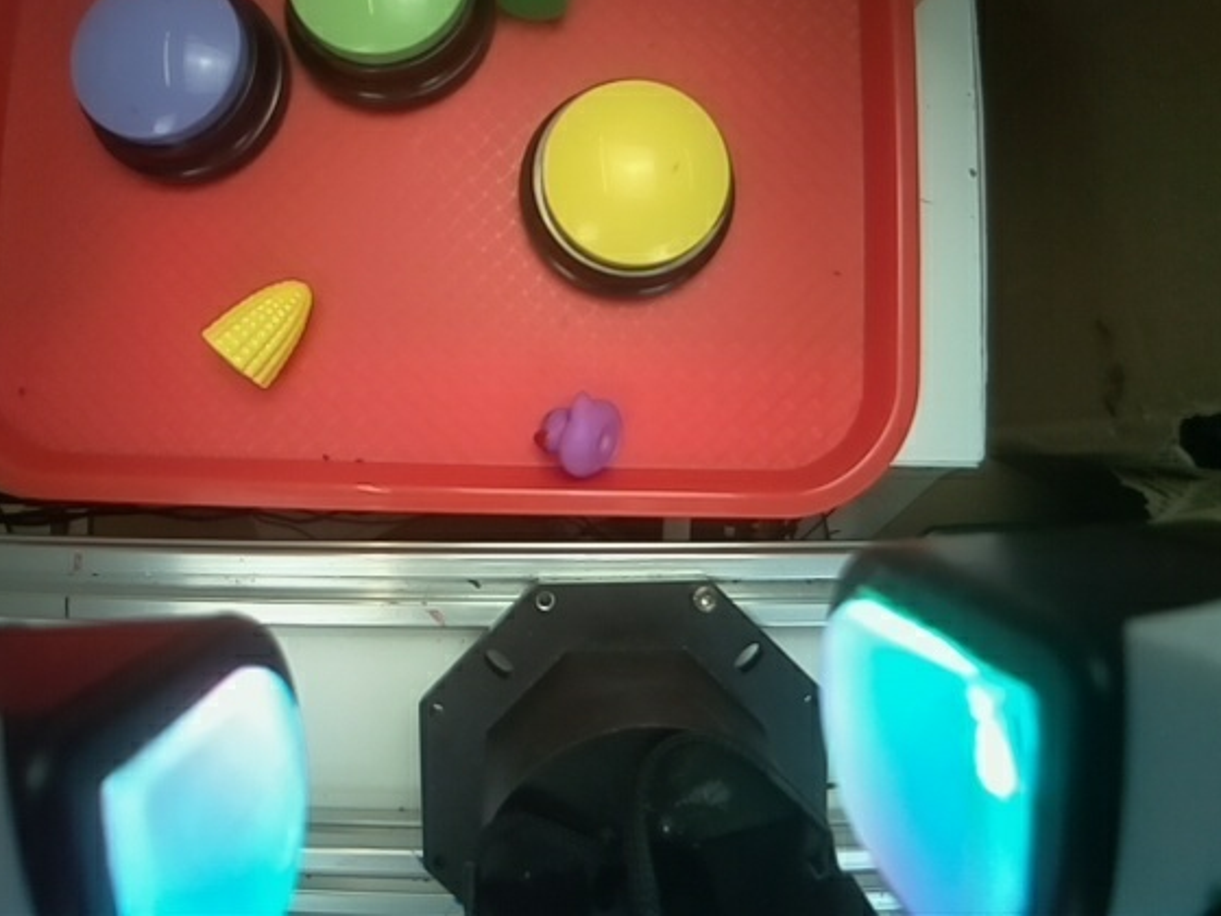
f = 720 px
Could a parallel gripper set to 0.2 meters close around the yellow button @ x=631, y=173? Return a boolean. True
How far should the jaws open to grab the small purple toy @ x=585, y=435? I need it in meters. 0.031 meters
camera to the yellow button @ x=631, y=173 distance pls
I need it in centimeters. 26.2 centimeters
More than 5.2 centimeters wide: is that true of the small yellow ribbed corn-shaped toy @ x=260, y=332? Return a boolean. False
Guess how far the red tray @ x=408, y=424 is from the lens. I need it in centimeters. 29.1 centimeters
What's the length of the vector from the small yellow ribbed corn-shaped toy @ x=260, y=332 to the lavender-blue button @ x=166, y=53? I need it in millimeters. 112 millimeters
